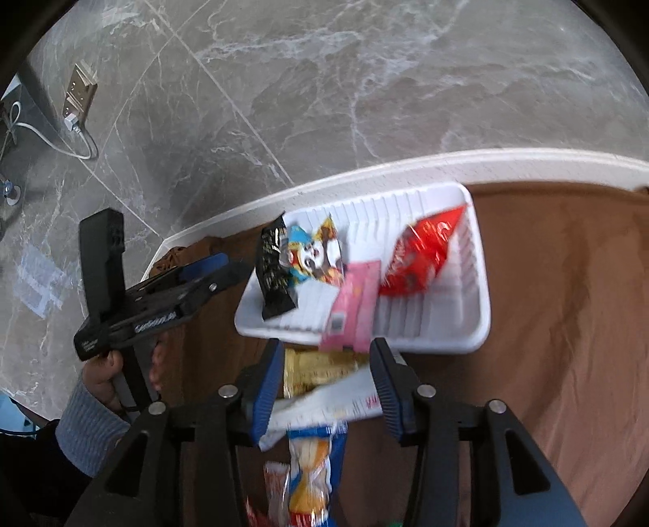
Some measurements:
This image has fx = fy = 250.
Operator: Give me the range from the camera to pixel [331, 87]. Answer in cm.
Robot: The depth is 20.4cm.
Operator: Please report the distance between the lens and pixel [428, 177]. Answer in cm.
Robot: I'd say 26.0cm.
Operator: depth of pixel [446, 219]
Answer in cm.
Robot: Approximately 20.3cm.
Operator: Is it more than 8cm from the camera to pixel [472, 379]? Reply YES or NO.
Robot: YES
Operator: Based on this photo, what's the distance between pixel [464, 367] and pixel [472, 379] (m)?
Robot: Straight line: 0.013m.
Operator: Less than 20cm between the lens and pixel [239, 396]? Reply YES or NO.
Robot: YES
